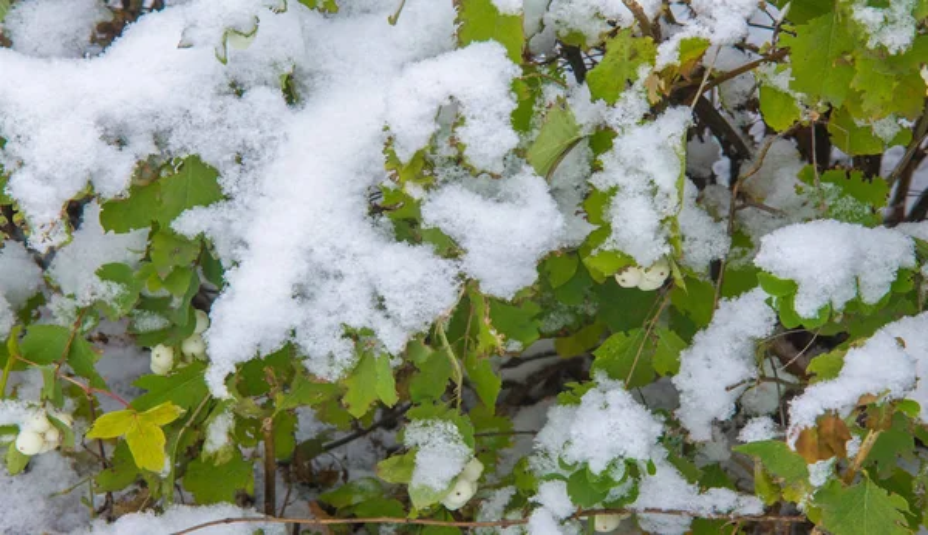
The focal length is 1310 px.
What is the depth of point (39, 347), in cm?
55.7
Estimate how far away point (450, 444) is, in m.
0.541
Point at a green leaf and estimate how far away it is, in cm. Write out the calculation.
Location: (822, 59)
Endpoints: (818, 17), (825, 99)
Span in pixels = √((825 - 818)² + (99 - 17)²) = 82 px
Real span ≈ 3.2 cm
Distance from the camera = focal length · real span / span in pixels = 1310 · 3.2 / 82 = 51.1 cm
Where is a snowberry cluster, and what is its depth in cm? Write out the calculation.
Location: (186, 347)
Endpoints: (152, 371), (208, 325)
Span in pixels = √((208 - 152)² + (371 - 325)²) = 72 px
Real span ≈ 3.2 cm
Distance from the camera = focal length · real span / span in pixels = 1310 · 3.2 / 72 = 58.2 cm
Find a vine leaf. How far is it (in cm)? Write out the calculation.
Location: (554, 139)
Endpoints: (539, 173), (569, 110)
Span in pixels = √((569 - 539)² + (173 - 110)²) = 70 px
Real span ≈ 2.8 cm
Distance from the camera = focal length · real span / span in pixels = 1310 · 2.8 / 70 = 52.4 cm
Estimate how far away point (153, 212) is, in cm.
53.2
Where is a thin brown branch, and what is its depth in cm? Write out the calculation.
Location: (269, 467)
Endpoints: (268, 418), (271, 515)
Span in pixels = √((271 - 268)² + (515 - 418)²) = 97 px
Real span ≈ 4.7 cm
Distance from the camera = focal length · real span / span in pixels = 1310 · 4.7 / 97 = 63.5 cm
